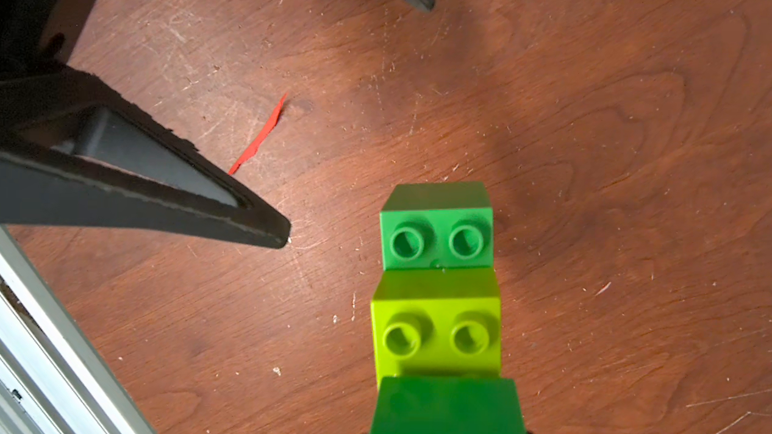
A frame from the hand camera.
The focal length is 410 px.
What's the grasp width for the lime oblong brick at x=433, y=309 (centimetres)? Just the number. Answer: 3.1
Find the depth of the lime oblong brick at x=433, y=309. Use centimetres. Just the number. Answer: 9.8
